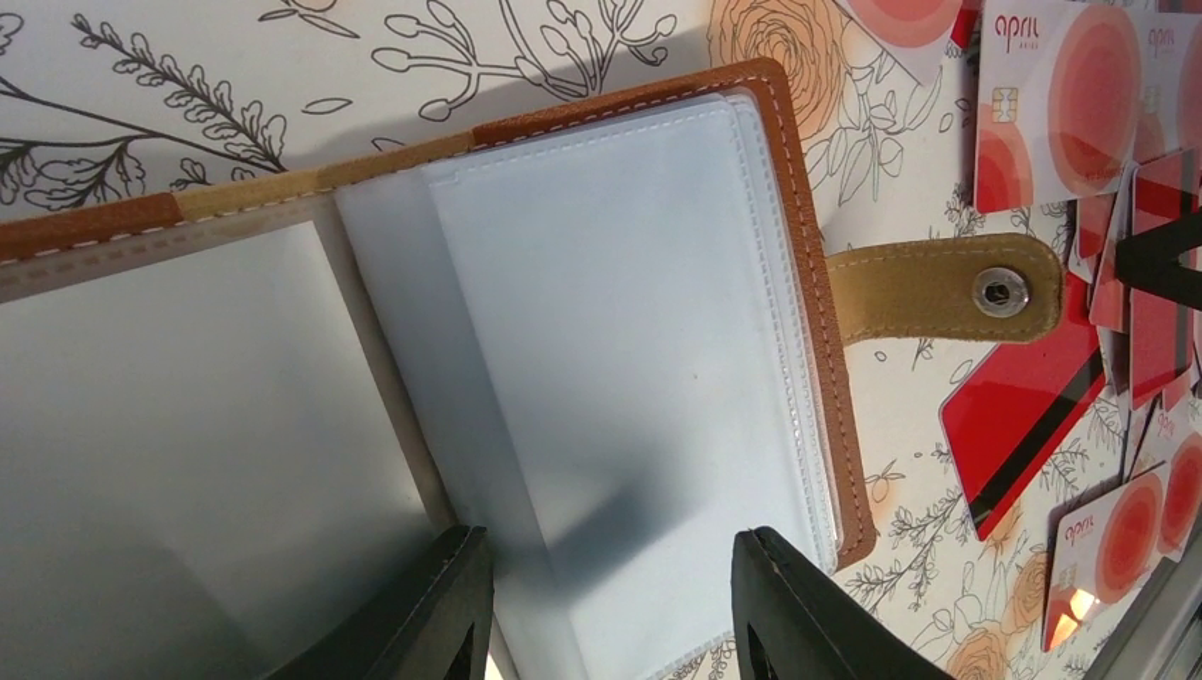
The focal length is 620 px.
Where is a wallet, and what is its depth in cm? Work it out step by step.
Location: (498, 326)
Edge pixels: (38, 514), (1061, 290)
Size in the image = sqrt((1061 - 38)**2 + (514 - 290)**2) = 1047 px
Real size ~ 14.3 cm
Distance from the camera = focal length * real size / size in the image = 620 * 14.3 / 1047 = 8.5 cm
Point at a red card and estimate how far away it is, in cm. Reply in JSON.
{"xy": [1015, 407], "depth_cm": 19.0}
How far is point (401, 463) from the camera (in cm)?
8.7
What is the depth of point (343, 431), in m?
0.082
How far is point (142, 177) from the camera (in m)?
0.077
